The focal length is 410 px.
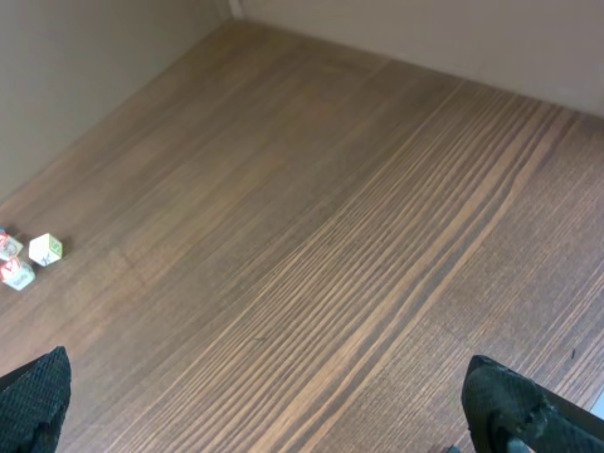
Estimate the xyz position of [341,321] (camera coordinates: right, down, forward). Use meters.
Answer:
(0.039, 0.095, 0.416)

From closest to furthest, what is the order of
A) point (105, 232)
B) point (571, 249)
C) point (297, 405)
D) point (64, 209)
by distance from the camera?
point (297, 405)
point (571, 249)
point (105, 232)
point (64, 209)

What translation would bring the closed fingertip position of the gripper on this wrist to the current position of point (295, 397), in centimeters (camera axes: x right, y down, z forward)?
(0.1, 12.6, 29.0)

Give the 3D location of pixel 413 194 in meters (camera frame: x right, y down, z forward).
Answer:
(0.127, -0.037, 0.484)

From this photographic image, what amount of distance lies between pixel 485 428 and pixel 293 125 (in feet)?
1.783

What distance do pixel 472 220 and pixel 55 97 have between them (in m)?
0.661

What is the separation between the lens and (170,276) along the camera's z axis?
49.3cm

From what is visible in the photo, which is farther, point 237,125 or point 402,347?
point 237,125

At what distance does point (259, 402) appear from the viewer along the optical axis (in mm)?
388

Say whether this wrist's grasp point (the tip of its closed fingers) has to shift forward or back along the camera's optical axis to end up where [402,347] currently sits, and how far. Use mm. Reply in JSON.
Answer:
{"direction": "forward", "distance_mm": 296}

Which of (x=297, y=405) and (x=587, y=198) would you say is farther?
(x=587, y=198)

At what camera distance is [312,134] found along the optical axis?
577 millimetres

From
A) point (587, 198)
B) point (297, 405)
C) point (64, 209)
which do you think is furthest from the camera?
point (64, 209)

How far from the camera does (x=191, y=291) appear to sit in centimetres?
47.5

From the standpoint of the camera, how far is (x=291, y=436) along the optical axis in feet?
1.203

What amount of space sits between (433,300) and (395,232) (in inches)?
3.40

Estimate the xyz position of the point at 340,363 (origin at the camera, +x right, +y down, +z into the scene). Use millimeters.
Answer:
(36, 130, 394)

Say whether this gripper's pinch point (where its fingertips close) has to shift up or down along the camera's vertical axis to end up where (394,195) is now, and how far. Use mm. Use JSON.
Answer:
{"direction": "up", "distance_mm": 71}

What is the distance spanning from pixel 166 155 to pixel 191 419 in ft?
1.300

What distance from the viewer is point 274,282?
0.457 meters

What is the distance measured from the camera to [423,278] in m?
0.424

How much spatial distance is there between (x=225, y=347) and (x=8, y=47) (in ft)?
1.813

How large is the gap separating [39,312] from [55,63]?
1.309ft

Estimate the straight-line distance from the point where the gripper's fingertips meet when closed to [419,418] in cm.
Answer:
31.0

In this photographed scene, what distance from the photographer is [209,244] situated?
0.507 meters

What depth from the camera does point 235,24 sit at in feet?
2.635
